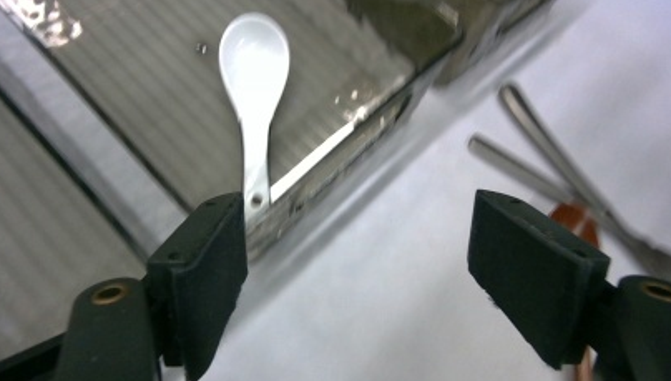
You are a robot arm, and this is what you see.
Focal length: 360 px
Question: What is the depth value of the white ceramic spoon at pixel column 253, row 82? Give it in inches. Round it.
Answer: Estimated at 8 inches.

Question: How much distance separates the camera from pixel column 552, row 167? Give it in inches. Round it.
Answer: Its depth is about 10 inches.

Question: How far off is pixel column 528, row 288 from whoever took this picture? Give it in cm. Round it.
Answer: Close to 8 centimeters.

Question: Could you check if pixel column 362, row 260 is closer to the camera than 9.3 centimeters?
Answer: nope

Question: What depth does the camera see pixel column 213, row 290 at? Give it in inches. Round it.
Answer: About 3 inches.

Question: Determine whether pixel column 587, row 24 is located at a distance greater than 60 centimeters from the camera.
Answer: nope

